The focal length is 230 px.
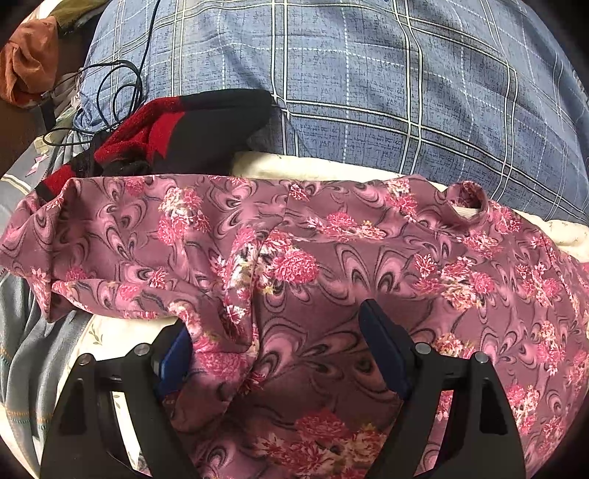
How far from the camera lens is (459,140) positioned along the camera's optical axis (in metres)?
0.18

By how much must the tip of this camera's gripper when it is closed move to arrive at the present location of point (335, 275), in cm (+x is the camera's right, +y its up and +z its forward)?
(3.0, 1.5, 0.9)

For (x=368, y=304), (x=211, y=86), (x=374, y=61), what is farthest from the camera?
(x=211, y=86)

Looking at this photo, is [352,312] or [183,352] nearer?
[183,352]

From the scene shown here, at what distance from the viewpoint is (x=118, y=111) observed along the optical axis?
0.785 ft

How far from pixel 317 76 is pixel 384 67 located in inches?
2.95

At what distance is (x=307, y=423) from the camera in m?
0.09

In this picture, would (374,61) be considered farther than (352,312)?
Yes

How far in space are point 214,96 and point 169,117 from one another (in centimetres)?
5.7

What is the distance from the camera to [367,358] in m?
0.11

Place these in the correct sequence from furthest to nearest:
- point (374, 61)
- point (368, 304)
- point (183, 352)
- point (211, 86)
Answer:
point (211, 86), point (374, 61), point (368, 304), point (183, 352)

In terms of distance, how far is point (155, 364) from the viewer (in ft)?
0.21

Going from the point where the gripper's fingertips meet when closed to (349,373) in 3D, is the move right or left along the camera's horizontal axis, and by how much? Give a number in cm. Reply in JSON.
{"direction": "right", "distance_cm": 3.4}

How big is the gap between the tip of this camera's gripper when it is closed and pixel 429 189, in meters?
0.16

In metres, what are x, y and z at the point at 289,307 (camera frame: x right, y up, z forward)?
(0.002, -0.037, 0.127)

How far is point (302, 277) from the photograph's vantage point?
137 millimetres

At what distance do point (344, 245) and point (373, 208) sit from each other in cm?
5.4

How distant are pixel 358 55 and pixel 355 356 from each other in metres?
0.27

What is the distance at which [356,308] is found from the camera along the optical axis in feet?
0.42

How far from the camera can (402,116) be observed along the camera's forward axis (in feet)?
0.64

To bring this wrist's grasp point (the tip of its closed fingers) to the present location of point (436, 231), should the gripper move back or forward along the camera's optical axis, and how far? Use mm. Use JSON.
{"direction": "forward", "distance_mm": 35}

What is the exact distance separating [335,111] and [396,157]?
0.278 ft

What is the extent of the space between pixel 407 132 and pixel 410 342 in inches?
8.67

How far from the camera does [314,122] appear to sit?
22.1cm

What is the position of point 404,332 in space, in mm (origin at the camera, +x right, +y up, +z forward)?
(49, -38, 81)

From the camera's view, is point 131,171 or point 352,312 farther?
point 131,171

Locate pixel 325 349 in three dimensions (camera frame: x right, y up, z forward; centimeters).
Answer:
(2.1, -5.8, 11.3)
